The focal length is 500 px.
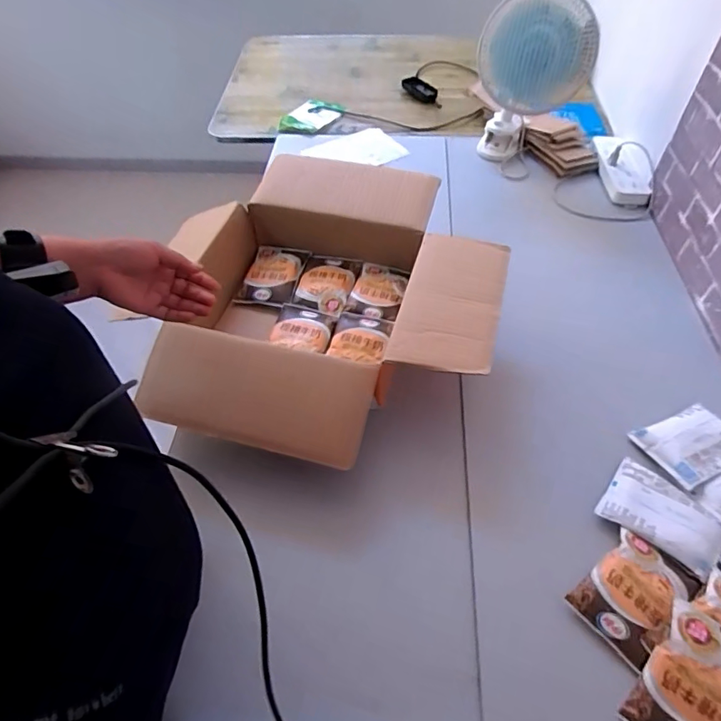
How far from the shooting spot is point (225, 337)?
0.658 meters

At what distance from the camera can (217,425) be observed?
2.035ft

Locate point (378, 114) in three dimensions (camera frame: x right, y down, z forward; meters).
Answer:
(0.047, -0.648, 1.305)

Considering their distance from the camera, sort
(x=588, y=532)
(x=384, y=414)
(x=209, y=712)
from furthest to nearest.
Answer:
(x=384, y=414)
(x=588, y=532)
(x=209, y=712)

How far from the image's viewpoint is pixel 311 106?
1.314 metres

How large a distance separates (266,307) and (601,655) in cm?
64.6

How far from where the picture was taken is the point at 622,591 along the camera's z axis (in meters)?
0.532

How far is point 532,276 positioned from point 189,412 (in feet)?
2.335

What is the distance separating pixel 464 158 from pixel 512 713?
1.049 meters

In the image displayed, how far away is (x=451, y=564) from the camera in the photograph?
578mm

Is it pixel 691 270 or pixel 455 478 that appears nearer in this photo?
pixel 455 478

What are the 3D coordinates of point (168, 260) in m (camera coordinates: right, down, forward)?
(-0.212, -0.110, 0.549)

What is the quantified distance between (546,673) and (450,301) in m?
0.441

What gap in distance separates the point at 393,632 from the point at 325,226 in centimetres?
60.8

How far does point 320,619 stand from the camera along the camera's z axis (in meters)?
0.526

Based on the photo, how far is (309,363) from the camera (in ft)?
2.049

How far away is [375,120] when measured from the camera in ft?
4.062

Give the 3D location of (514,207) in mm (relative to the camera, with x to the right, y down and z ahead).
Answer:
(330, -327, 1060)

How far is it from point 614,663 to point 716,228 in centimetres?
66.4

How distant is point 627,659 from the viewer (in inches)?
20.04

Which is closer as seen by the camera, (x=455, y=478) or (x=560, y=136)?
(x=455, y=478)

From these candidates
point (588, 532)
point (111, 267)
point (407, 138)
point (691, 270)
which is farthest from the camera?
point (407, 138)

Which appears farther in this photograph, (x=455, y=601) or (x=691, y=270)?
(x=691, y=270)
